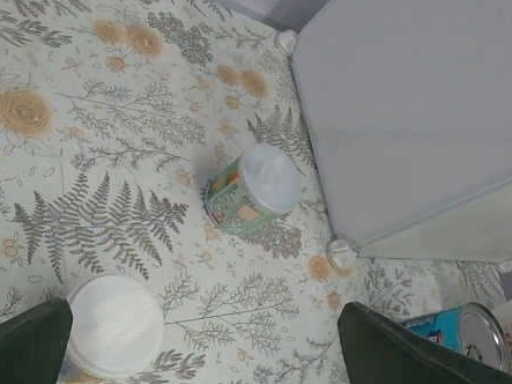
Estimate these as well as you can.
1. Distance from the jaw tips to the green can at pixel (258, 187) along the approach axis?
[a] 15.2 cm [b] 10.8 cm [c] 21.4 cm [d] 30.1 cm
c
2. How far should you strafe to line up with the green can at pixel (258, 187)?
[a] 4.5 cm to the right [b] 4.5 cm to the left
a
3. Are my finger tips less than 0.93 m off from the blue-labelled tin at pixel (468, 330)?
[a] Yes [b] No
a
